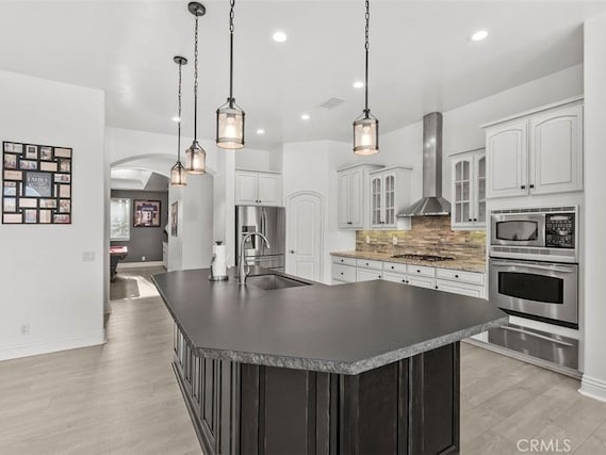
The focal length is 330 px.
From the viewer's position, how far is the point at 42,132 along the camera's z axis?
3.55m

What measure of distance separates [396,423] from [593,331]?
2.11m

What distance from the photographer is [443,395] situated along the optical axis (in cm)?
177

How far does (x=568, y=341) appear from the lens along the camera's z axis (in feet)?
9.43

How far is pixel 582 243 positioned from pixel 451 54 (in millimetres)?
2039

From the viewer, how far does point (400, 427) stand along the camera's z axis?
5.17 ft

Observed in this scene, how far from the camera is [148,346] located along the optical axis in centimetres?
369

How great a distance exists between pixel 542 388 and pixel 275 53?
12.2 ft

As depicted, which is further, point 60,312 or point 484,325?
point 60,312

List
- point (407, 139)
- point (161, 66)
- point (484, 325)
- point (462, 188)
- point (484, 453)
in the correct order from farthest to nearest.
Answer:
point (407, 139) > point (462, 188) > point (161, 66) > point (484, 453) > point (484, 325)

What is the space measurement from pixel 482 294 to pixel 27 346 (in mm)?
4915

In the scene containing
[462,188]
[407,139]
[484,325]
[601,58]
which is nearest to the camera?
[484,325]

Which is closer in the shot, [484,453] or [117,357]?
[484,453]

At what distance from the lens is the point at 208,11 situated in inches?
94.9

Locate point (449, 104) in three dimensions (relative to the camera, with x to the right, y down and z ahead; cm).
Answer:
(194, -162, 429)

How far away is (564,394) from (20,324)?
16.9 ft

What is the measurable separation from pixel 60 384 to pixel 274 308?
2.42 metres

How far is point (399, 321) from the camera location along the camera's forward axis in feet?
4.99

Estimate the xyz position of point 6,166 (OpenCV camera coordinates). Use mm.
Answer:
(-3072, -629, 3380)

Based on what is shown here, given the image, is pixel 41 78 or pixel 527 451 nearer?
pixel 527 451

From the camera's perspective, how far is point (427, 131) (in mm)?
4650

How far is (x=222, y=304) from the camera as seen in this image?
1.86m

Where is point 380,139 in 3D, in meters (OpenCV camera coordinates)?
(1.39, -1.58, 5.82)
